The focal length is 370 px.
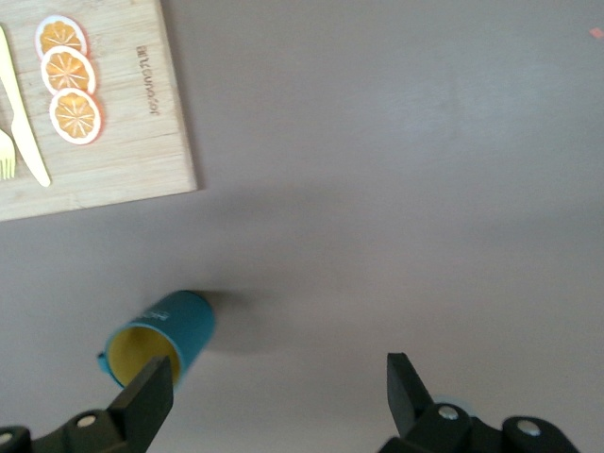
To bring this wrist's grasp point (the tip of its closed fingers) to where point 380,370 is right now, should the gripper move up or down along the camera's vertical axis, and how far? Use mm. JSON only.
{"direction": "down", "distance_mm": 108}

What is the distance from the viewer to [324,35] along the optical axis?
366 mm

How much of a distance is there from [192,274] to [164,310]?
0.200 ft

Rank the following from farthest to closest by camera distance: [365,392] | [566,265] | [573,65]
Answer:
[365,392]
[566,265]
[573,65]

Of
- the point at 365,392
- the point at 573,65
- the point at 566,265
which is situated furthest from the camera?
the point at 365,392

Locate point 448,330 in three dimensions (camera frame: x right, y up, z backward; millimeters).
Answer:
(163, -116, -411)

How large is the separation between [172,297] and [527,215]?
397mm

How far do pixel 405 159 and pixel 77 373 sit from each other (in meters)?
0.49

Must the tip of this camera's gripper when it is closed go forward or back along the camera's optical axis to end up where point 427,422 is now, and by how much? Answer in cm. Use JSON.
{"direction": "back", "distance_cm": 6.3}

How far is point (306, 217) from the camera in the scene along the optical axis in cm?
40.4

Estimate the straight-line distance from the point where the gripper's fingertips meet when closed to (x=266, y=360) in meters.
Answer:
0.30

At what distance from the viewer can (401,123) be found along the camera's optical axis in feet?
1.23

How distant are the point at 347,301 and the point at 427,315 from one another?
91 millimetres

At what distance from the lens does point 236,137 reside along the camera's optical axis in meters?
0.40

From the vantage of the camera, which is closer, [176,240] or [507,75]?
[507,75]

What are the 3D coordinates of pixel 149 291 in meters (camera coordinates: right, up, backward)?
(-0.188, -0.077, -0.442)

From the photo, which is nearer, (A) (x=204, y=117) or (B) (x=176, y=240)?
(A) (x=204, y=117)

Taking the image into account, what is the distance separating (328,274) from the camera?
16.29 inches

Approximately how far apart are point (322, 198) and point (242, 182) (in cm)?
9.0

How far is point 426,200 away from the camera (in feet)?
1.27

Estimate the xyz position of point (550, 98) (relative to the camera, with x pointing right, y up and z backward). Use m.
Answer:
(0.242, 0.127, -0.355)

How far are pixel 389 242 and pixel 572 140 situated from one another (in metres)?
0.21

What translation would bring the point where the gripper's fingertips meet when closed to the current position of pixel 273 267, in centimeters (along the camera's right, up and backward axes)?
(-2.5, 1.4, -25.5)

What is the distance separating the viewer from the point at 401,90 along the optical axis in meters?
0.37

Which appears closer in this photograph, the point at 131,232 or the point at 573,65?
the point at 573,65

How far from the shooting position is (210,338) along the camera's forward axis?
44.5 cm

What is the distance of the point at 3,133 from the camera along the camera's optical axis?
39.6 centimetres
